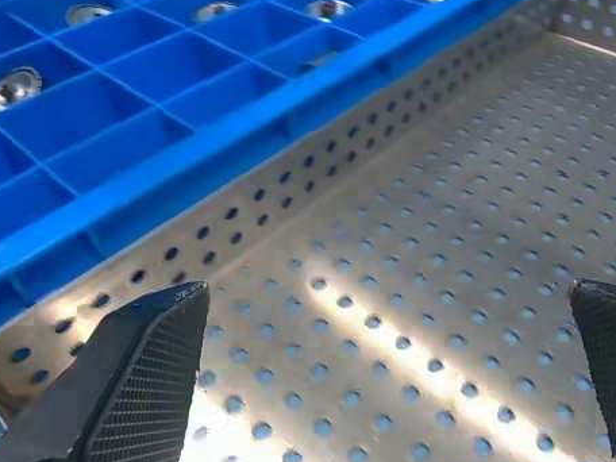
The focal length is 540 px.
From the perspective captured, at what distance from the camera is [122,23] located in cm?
35.6

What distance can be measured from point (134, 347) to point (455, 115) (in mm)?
297

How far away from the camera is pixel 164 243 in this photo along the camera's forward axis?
0.208 meters

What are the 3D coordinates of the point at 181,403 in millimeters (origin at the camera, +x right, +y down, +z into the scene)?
(-20, 28, 86)

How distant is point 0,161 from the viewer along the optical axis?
0.290 meters

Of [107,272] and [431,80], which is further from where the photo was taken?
[431,80]

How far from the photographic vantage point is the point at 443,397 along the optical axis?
20.4 centimetres

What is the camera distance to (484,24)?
0.323 meters

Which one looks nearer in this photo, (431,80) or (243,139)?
(243,139)

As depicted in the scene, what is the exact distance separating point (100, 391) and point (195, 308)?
3.2cm

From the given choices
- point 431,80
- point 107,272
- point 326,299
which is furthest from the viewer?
point 431,80

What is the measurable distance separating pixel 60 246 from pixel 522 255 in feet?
0.661

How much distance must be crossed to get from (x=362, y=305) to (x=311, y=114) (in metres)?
0.098

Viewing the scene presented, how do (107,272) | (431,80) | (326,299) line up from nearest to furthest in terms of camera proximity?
1. (107,272)
2. (326,299)
3. (431,80)

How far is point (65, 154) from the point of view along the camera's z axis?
0.263 meters

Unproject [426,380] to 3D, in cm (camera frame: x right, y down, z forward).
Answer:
(4.7, 5.9, 21.0)

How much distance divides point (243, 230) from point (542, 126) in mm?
202

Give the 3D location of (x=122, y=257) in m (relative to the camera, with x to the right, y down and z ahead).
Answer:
(-0.067, 0.010, 0.195)

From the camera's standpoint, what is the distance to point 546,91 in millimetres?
350

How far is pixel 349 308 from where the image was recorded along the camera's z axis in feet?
0.767

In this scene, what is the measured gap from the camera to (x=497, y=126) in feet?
1.066

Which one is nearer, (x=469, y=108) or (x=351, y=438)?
(x=351, y=438)
